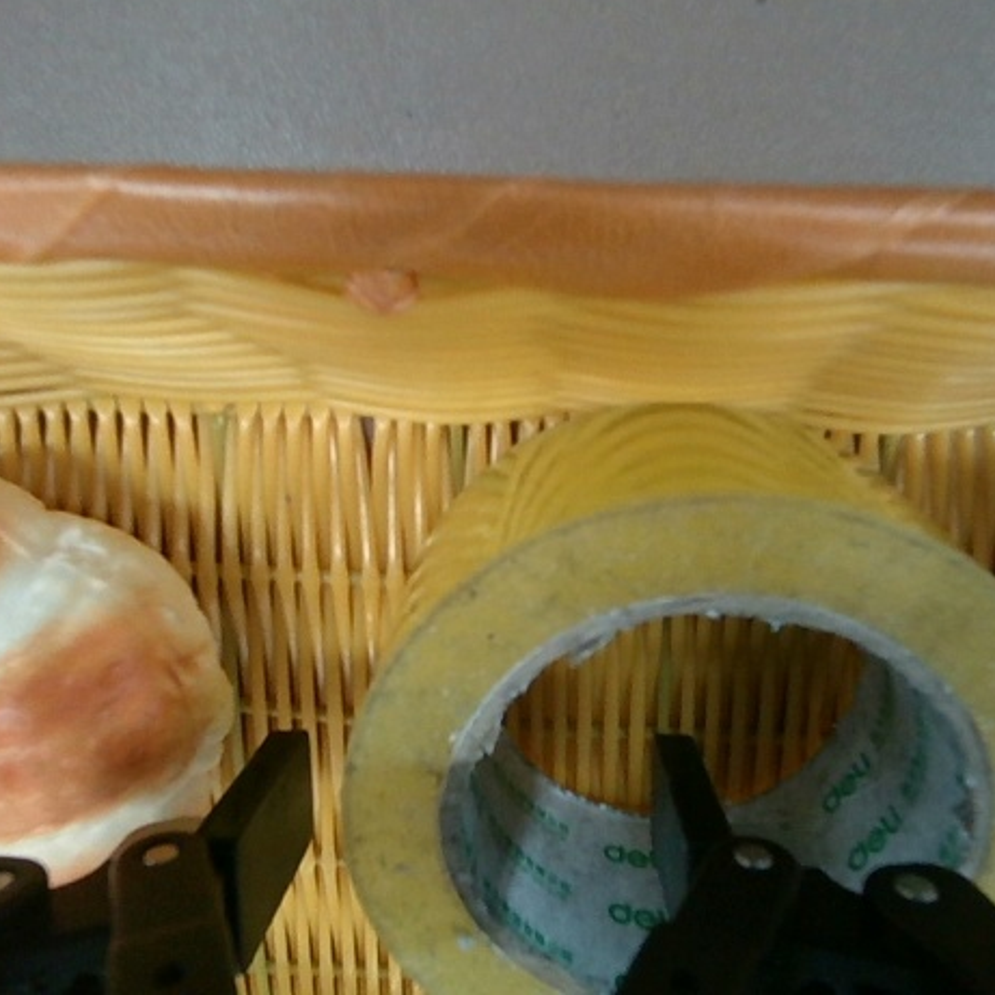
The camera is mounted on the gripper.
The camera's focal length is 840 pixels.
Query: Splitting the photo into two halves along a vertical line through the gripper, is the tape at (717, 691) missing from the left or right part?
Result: left
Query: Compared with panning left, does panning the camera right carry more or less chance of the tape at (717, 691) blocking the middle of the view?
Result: more
